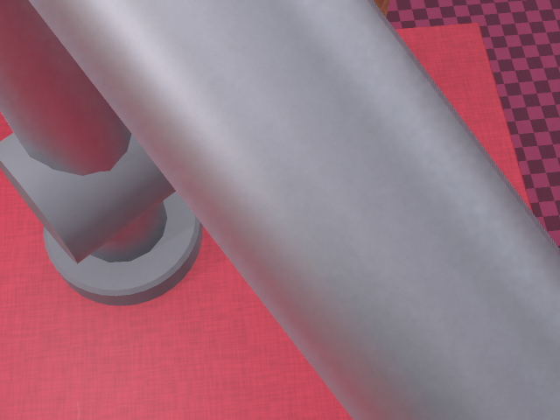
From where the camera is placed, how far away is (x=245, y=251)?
0.687 feet

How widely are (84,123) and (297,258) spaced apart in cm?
33.0

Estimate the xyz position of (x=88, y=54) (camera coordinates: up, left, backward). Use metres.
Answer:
(0.044, 0.054, -0.209)

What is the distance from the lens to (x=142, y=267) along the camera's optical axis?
26.03 inches

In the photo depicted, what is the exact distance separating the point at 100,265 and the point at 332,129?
507 mm

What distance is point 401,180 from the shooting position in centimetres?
19.3

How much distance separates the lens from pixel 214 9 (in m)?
0.189

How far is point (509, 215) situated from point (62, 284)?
1.827 ft

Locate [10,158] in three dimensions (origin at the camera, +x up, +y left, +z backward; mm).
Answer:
(36, 191, -526)

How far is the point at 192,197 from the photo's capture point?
213 mm

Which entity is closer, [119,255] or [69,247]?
[69,247]

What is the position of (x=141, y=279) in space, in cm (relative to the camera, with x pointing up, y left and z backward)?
(-6.1, 12.2, -65.6)

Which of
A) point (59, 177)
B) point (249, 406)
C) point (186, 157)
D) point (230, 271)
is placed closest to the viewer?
point (186, 157)

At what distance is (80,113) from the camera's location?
1.586 feet

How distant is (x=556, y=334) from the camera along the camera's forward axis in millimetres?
198

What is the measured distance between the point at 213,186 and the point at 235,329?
48.5 cm

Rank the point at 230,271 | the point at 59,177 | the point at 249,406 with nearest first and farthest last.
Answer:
the point at 59,177, the point at 249,406, the point at 230,271

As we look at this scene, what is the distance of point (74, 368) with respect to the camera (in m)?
0.656

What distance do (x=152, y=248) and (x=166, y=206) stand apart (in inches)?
1.71

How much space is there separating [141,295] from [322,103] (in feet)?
1.646

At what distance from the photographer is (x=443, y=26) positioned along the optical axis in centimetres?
82.8

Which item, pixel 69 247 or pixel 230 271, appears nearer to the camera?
pixel 69 247
